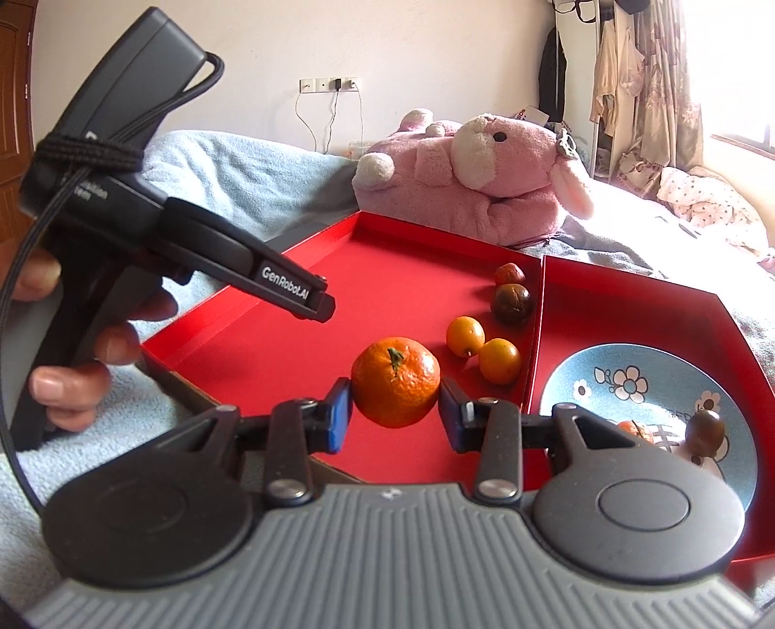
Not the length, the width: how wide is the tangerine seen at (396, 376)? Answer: About 3.3 cm, judging by the image.
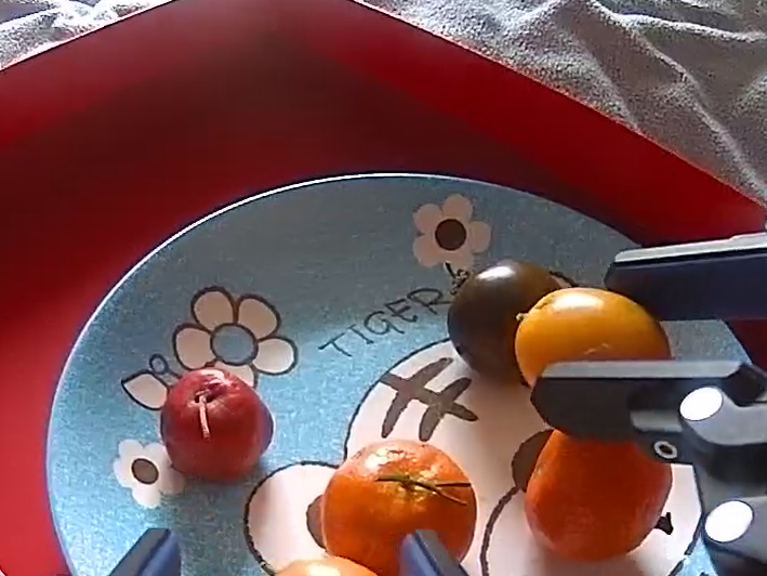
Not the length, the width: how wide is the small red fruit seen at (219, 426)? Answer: About 3.0 cm, judging by the image.
